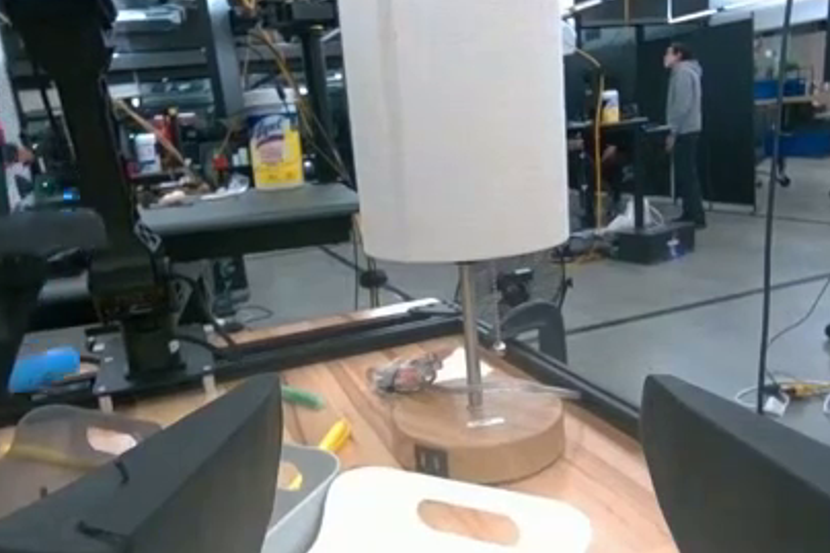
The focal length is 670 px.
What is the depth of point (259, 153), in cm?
145.4
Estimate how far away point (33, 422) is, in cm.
64.3
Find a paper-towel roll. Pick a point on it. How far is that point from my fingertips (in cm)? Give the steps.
Where the fingertips would meet: pixel (466, 404), depth ≈ 10.9 cm
Paper-towel roll: pixel (453, 27), depth ≈ 39.4 cm
Ahead = object depth - fingertip depth = 39.4 - 10.9 = 28.5 cm
Right of the fingertips ≈ 2.0 cm
Down from the fingertips ≈ -17.5 cm
Distance = sqrt(ahead^2 + right^2 + down^2) = sqrt(28.5^2 + 2.0^2 + (-17.5)^2) = 33.5 cm
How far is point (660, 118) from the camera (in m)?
4.969
